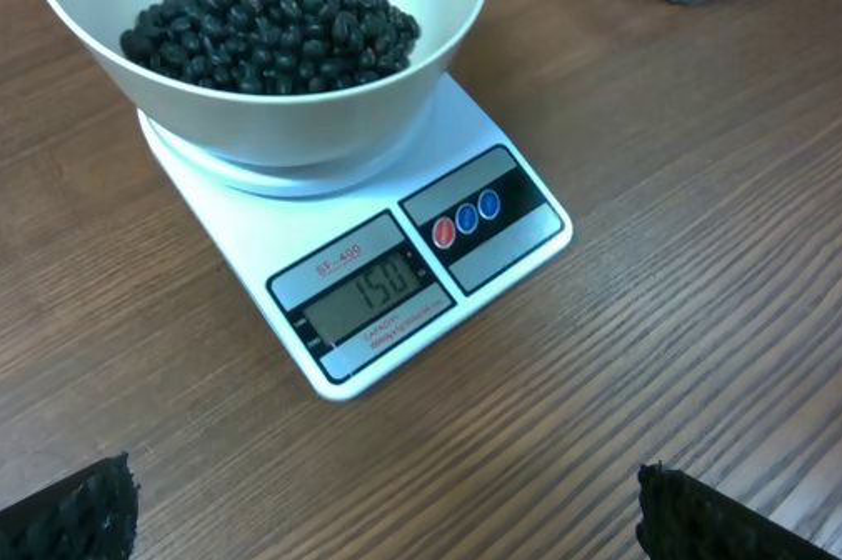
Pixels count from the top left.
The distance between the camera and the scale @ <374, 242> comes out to 0.248 meters.
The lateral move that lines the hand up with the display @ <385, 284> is 0.006 meters to the left.
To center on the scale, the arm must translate left.
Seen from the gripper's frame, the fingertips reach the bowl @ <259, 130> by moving 0.048 meters to the left, 0.043 meters up and 0.121 meters forward.
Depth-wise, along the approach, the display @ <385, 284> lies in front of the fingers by 0.152 meters.
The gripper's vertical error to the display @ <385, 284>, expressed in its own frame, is 0.028 meters down.
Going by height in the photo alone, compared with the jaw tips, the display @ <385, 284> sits higher.
